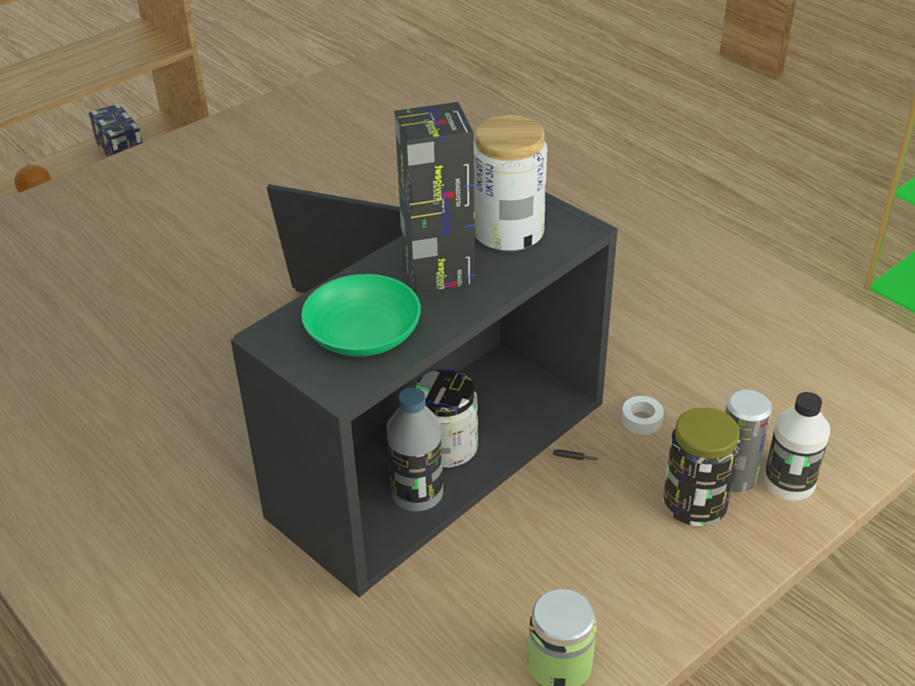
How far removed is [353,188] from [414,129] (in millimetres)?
804

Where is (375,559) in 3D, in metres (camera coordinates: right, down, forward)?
(-0.096, 0.254, 1.403)

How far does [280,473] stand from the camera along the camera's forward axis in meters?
1.366

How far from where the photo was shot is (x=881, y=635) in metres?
2.142

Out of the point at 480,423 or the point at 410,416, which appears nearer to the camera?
the point at 410,416

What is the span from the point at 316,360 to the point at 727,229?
2.037 metres

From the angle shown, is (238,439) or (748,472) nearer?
(748,472)

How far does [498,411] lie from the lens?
5.207ft

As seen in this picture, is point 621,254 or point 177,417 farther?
point 621,254

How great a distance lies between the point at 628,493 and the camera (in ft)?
4.899

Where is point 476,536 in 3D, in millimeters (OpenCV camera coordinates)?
(23, 234, 1445)

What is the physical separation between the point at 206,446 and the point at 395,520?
0.957 feet

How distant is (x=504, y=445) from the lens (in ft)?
5.050

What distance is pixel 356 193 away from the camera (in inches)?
79.02

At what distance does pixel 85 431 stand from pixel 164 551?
0.249 metres

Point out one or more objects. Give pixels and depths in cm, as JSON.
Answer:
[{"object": "bottle", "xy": [415, 453], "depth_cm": 139.1}, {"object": "jar", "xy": [701, 466], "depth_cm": 137.8}]

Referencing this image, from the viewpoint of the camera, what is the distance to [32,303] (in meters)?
1.799

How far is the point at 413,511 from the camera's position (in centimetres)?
145.8
